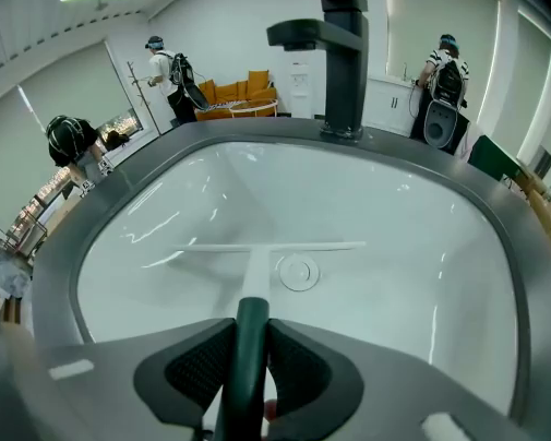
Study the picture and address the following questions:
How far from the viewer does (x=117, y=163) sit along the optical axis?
2.193m

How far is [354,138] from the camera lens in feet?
0.644

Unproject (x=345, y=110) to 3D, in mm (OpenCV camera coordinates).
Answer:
(87, -134, 180)

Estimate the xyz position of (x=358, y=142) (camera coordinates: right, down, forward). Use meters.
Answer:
(0.106, -0.099, 0.193)

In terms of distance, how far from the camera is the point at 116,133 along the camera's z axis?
2014mm

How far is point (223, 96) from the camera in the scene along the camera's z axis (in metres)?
2.409

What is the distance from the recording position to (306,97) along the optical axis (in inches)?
77.71

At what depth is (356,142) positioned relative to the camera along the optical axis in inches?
7.61

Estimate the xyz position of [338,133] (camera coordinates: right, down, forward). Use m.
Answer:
(0.084, -0.113, 0.201)

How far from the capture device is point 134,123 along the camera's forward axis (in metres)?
2.356

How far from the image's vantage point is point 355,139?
19.6 cm

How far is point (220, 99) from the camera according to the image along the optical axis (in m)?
2.446
